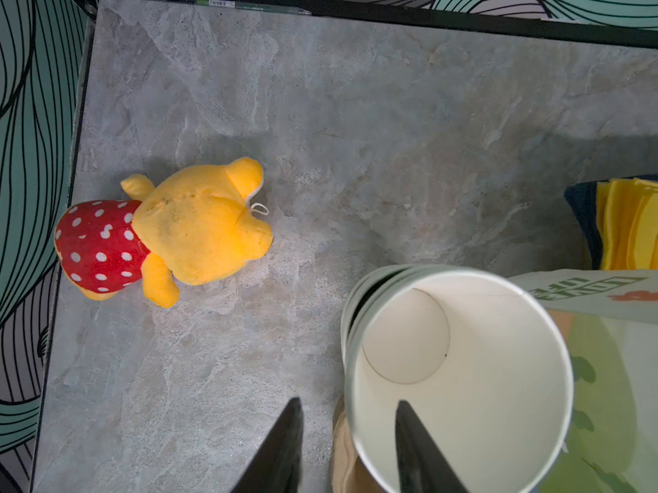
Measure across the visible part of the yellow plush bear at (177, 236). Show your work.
True size ≈ 18.4 cm
Edge pixels: (58, 255), (266, 223)
Apparent size = √((266 - 58)² + (255 - 223)²) = 210 px
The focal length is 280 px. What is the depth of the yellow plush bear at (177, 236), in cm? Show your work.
Depth = focal length × true size / apparent size = 280 × 18.4 / 210 = 24.5 cm
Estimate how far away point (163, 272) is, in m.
0.269
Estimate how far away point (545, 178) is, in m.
0.334
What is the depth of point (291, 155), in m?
0.329
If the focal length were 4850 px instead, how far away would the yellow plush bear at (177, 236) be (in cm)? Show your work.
Depth = focal length × true size / apparent size = 4850 × 18.4 / 210 = 425.0 cm
